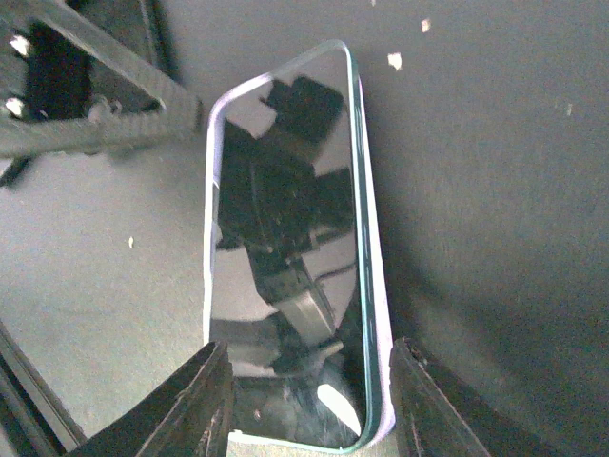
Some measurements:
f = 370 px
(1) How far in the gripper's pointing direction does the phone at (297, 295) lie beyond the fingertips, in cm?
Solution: Projected onto the approach axis, the distance from the fingertips to the phone at (297, 295) comes to 3 centimetres.
